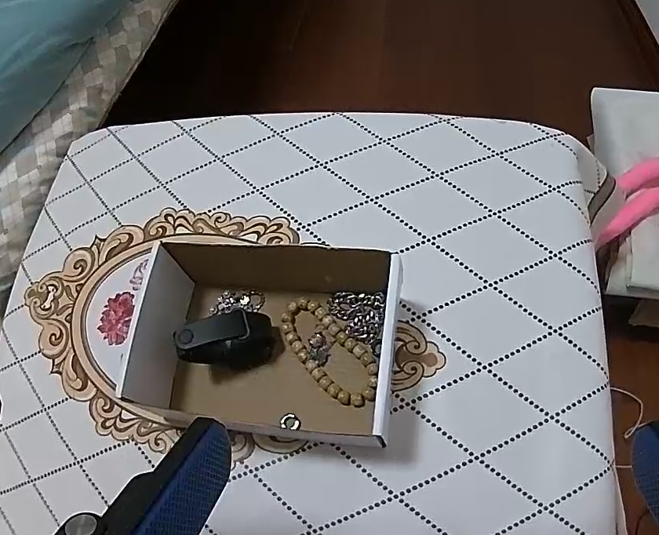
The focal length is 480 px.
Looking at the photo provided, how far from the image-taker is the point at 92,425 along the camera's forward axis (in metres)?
0.36

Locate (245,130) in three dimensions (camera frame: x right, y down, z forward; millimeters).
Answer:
(-89, -138, 479)

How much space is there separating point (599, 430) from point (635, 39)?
131.8cm

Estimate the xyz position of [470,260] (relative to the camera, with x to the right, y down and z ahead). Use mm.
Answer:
(113, -6, 378)

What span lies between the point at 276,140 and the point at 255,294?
0.538ft

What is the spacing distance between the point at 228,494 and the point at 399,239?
24.3 centimetres

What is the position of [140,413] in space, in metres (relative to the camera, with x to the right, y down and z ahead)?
(-0.160, 0.115, 0.364)

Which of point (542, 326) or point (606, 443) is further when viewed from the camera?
point (542, 326)

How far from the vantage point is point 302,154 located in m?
0.45

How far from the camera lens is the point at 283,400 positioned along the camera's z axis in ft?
1.15

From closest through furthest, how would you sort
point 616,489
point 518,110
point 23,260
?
point 616,489
point 23,260
point 518,110

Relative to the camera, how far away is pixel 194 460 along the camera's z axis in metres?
0.09

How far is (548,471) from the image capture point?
294mm

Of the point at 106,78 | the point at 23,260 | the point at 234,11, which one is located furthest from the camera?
the point at 234,11

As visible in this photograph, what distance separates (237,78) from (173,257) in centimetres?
96.3

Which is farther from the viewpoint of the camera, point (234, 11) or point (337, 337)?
point (234, 11)

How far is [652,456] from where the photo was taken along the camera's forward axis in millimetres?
82

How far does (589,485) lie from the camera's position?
28.2 centimetres

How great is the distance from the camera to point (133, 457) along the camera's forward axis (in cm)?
34.8

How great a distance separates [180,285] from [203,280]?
0.069 feet

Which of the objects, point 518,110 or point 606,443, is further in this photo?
point 518,110

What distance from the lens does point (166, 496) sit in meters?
0.08

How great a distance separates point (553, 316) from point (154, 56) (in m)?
1.37
